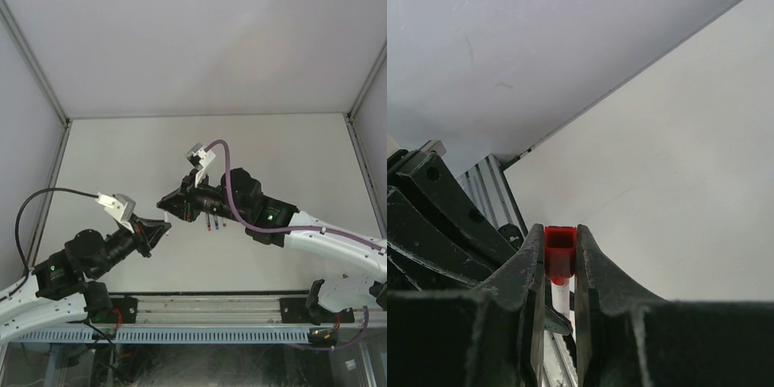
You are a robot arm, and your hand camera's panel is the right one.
Camera-to-red cap located at (561, 254) range in centimeters? Leave out the unit. 12.3
Camera distance of pixel (516, 190) in centimeters? Leave out the unit. 62.8
Less than 85 cm from the camera: is that where pixel (689, 196) is? Answer yes or no. yes
distance pixel (516, 190) and the red cap located at (561, 254)
(Unit: centimeters) Leave out the unit. 52.1
